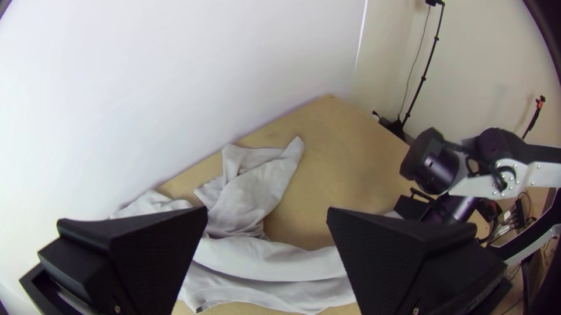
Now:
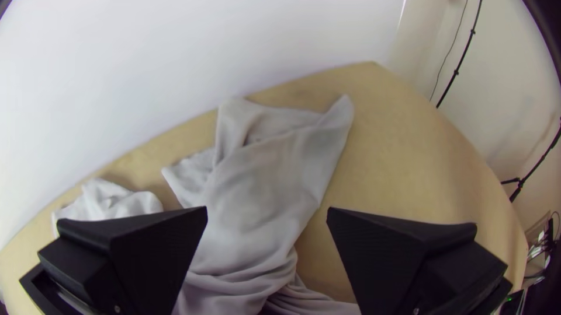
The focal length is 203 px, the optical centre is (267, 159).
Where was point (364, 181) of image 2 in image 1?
[307, 188]
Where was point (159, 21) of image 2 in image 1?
[182, 105]
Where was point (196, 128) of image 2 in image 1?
[209, 164]
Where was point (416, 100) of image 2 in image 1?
[362, 123]
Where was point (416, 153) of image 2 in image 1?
[350, 166]
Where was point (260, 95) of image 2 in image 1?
[245, 139]
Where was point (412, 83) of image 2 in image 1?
[385, 93]
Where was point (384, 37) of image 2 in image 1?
[344, 68]
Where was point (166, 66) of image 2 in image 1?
[188, 129]
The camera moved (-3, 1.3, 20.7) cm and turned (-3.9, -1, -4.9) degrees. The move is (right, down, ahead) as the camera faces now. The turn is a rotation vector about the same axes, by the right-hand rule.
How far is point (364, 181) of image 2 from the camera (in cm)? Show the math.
Match in image 1: (307, 188)
Lens distortion: too large to triangulate
Depth by eye ≈ 23.5 cm
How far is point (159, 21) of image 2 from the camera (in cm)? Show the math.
Match in image 1: (182, 105)
Lens distortion: too large to triangulate
Depth by eye ≈ 17.9 cm
